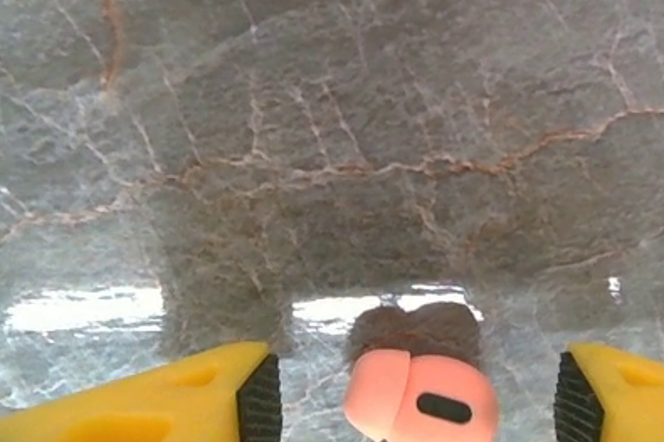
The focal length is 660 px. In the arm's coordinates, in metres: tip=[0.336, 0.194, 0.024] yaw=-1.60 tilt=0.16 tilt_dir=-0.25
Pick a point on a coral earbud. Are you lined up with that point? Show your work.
Coral earbud: at (431, 407)
Going straight down, the gripper lands at: (419, 372)
Offset right in the picture ≈ 0.002 m
Offset up in the picture ≈ -0.002 m
Picture right, in the arm's axes = (cos(yaw), sin(yaw)) = (cos(-1.60), sin(-1.60)) = (-0.029, -1.000)
Picture up, in the arm's axes = (-sin(yaw), cos(yaw)) = (1.000, -0.029)
Move = offset right × picture right + offset up × picture up = 0.002 × (-0.029, -1.000) + (-0.002) × (1.000, -0.029) = (-0.002, -0.002) m
Target = tip + move = (0.336, 0.194) + (-0.002, -0.002) = (0.334, 0.192) m
Length of the move = √((-0.002)² + (-0.002)²) = 0.003 m
Lined up (within 0.02 m)? 0.003 < 0.02, so yes
